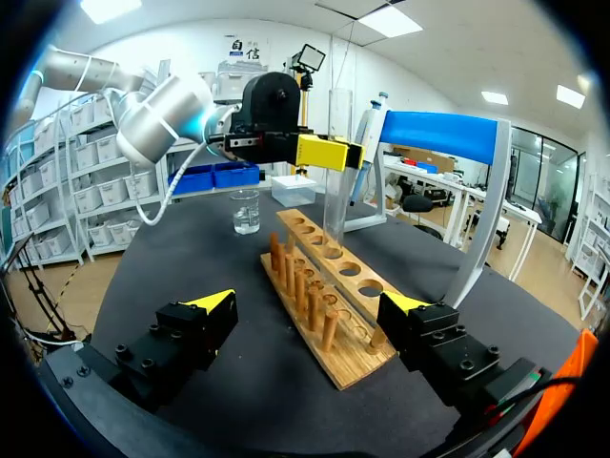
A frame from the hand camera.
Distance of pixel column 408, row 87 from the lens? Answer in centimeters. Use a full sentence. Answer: Pixel column 408, row 87 has a depth from the camera of 284.8 cm.
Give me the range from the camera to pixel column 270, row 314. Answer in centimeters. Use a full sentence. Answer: The z-distance from the camera to pixel column 270, row 314 is 22.9 cm.
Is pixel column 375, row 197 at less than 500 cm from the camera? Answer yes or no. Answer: yes
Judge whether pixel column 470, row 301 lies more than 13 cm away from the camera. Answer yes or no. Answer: yes
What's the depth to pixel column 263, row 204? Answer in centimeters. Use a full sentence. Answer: Looking through the camera, pixel column 263, row 204 is about 59.4 cm away.
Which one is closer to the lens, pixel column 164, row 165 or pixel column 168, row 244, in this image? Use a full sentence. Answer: Comparing pixel column 164, row 165 with pixel column 168, row 244, the nearer to the camera is pixel column 168, row 244.
